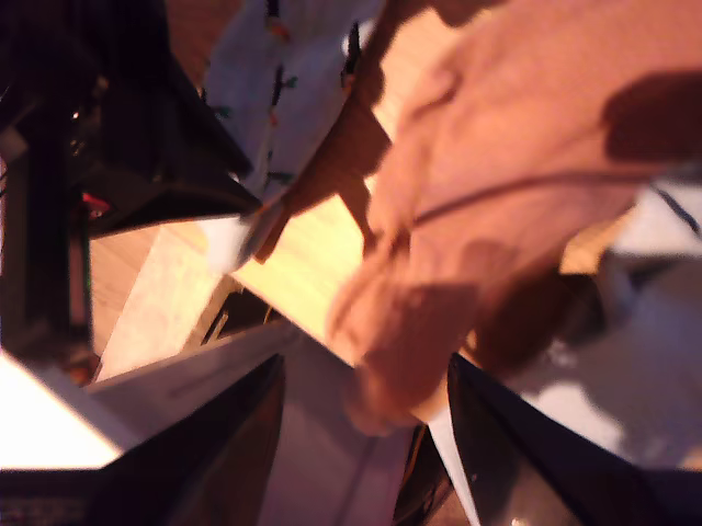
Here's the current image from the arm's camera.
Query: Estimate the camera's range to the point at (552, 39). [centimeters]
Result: around 18.8 centimeters
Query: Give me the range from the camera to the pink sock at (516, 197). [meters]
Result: around 0.197 meters
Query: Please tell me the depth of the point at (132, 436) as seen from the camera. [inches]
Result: around 12.8 inches
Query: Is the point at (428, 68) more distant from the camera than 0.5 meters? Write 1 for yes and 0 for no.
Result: 0
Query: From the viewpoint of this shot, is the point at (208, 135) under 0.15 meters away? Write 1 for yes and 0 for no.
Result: 0
